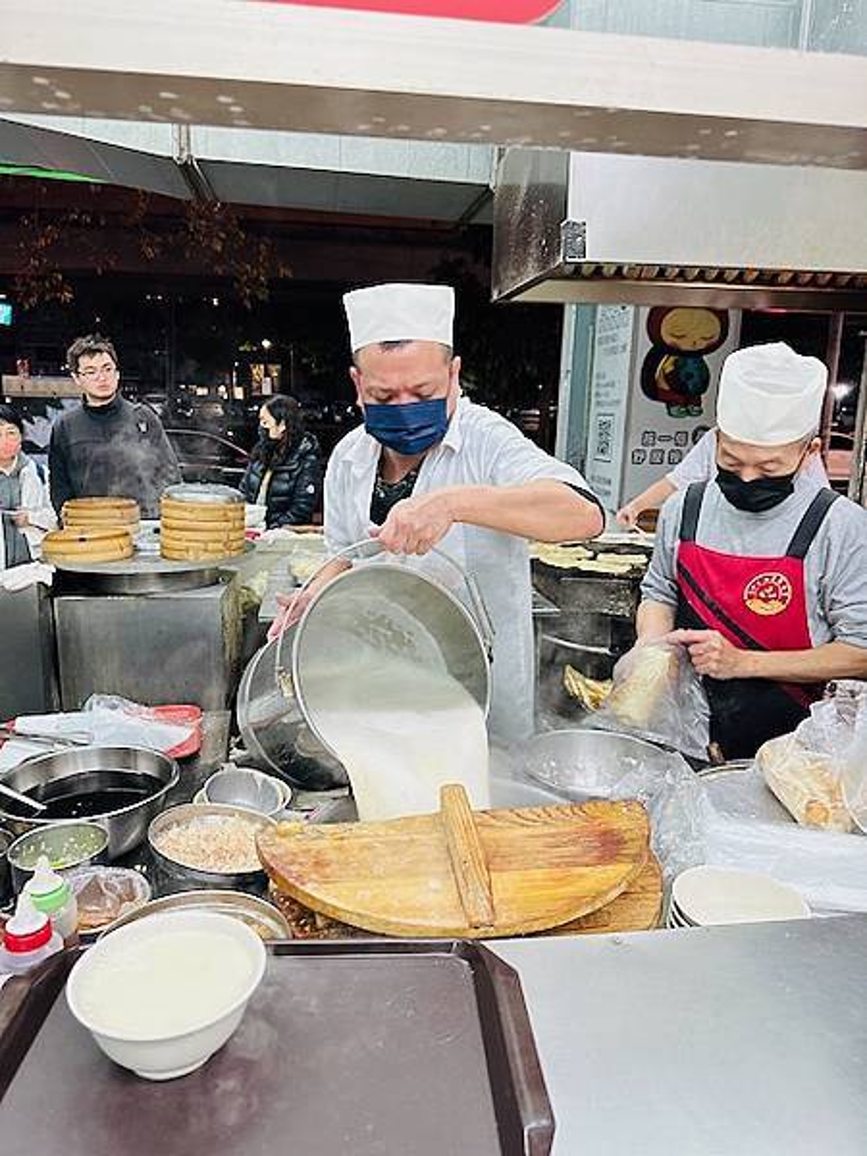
From the white chef hat seen at (771, 395) to the white plastic bag seen at (108, 725) it is 4.3 ft.
When the white ceramic bowl seen at (185, 1035) and the stainless steel bucket seen at (368, 621) are compared by distance to the camera, the closer is the white ceramic bowl.
The width across the bowl of soy milk seen at (166, 989) works out to 0.6 ft.
The width across the stainless steel bucket seen at (368, 621) works out to 1.1 ft.
For the man wearing glasses versus the white plastic bag seen at (108, 725), the deeper object is the man wearing glasses.
The physical width of the white chef hat seen at (771, 395) comes out to 0.7 ft.
